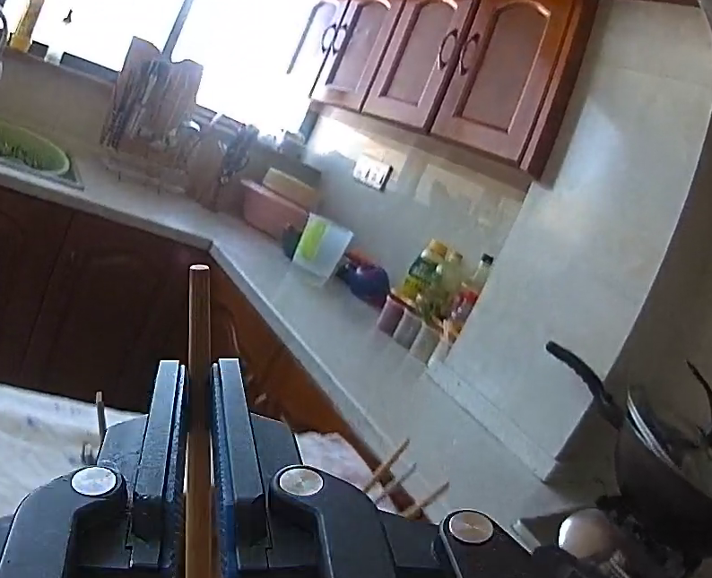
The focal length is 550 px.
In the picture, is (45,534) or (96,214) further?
(96,214)

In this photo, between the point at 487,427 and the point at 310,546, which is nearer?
the point at 310,546

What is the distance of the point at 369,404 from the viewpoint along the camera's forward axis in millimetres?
866

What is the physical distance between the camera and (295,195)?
1845 millimetres

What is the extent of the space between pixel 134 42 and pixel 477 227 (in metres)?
1.146

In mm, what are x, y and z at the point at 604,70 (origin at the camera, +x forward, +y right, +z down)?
(976, 529, -405)

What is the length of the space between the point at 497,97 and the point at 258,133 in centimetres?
102.1

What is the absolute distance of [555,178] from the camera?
1040 millimetres

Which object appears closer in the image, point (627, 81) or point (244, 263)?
point (627, 81)

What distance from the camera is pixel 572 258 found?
0.980m

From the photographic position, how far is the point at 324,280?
1.467 m

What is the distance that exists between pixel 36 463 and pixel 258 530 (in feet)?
1.543

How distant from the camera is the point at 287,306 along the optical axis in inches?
45.30

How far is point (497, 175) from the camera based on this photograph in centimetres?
134.2

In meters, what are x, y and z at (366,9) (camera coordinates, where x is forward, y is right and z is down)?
(1.570, 0.073, -0.851)

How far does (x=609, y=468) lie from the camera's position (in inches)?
38.78

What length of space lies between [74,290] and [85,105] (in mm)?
674
